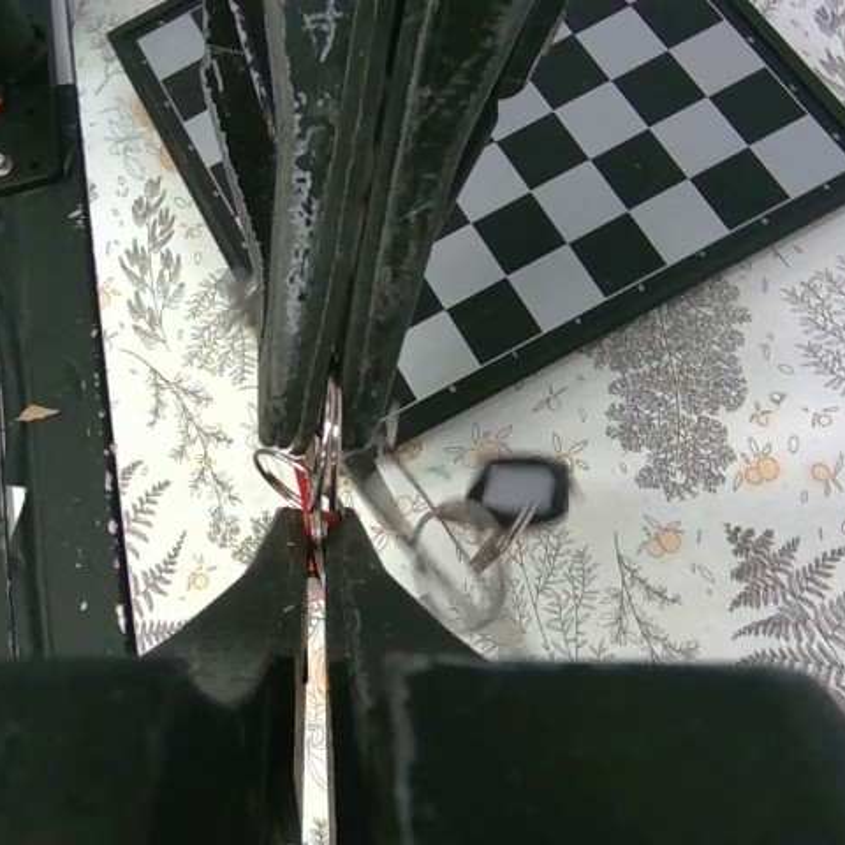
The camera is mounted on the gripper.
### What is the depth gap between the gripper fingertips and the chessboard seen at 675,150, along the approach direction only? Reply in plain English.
Along where the gripper points, the separation between its tips and the chessboard seen at 675,150 is 28.3 cm.

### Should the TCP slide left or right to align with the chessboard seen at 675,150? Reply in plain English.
In the photo, the chessboard seen at 675,150 is found to the right of the gripper.

